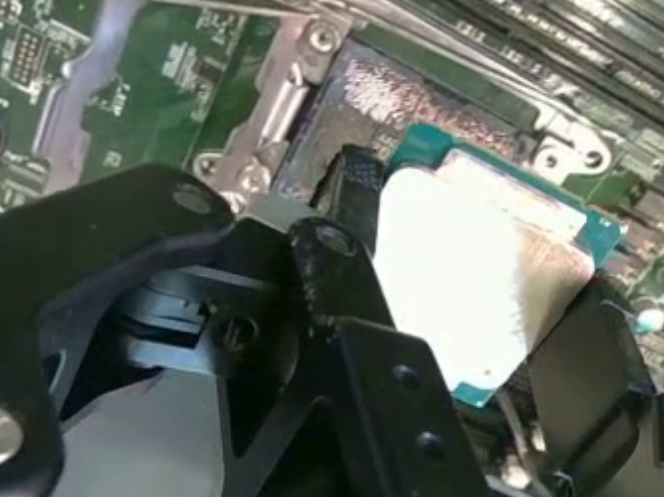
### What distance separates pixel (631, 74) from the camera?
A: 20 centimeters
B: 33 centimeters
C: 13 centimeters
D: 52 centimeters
A

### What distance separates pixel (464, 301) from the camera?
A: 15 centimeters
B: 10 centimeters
A

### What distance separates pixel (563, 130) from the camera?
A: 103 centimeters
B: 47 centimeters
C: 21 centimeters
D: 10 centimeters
C

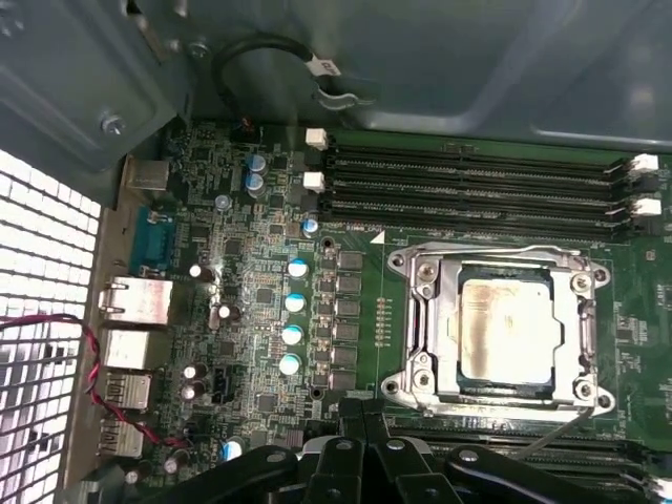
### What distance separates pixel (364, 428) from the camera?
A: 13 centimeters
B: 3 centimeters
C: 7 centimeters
A

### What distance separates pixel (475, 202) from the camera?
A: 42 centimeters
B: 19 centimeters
B

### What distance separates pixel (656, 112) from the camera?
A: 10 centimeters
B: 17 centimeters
B

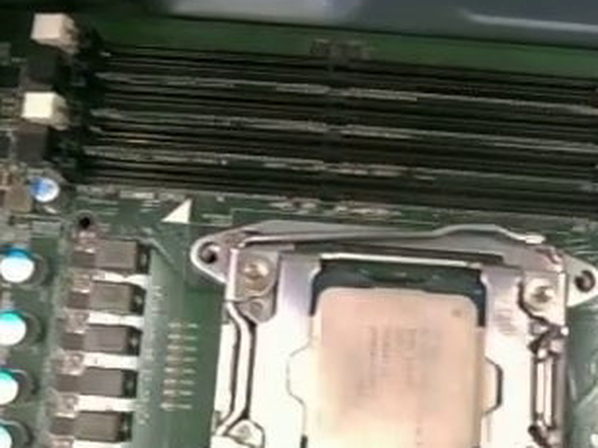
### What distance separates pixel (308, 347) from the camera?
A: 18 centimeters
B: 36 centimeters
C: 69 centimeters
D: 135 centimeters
A

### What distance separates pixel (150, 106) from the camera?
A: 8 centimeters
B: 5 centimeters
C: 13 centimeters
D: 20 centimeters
D

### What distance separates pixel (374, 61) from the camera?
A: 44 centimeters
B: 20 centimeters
B

